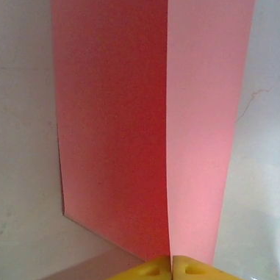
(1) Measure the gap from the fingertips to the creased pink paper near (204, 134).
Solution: It measures 6.6 centimeters.
